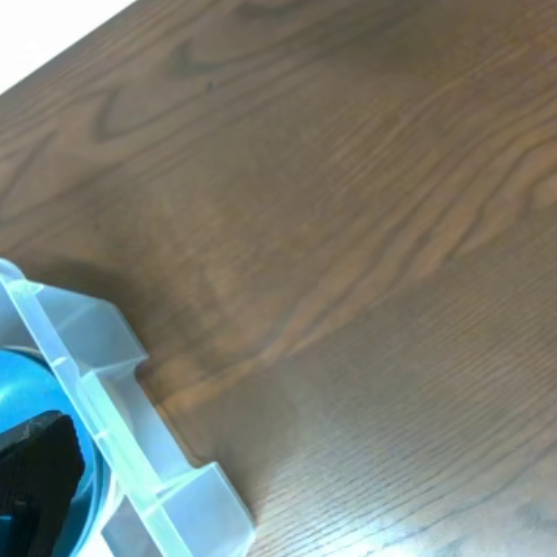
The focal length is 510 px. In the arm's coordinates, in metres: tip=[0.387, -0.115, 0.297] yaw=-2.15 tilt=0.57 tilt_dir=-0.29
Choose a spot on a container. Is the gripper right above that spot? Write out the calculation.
Container: at (181, 515)
Going straight down, the gripper lands at: (384, 365)
Offset right in the image ≈ -0.124 m
Offset up in the image ≈ -0.092 m
Image right, in the arm's axes = (cos(yaw), sin(yaw)) = (cos(-2.15), sin(-2.15)) = (-0.547, -0.837)
Image up, in the arm's axes = (-sin(yaw), cos(yaw)) = (0.837, -0.547)
Move = offset right × image right + offset up × image up = -0.124 × (-0.547, -0.837) + (-0.092) × (0.837, -0.547) = (-0.009, 0.154) m
New position = tip + move = (0.387, -0.115) + (-0.009, 0.154) = (0.378, 0.039) m
Distance to move = √((-0.009)² + 0.154²) = 0.154 m
Lined up (within 0.02 m)? 0.154 ≥ 0.02, so no
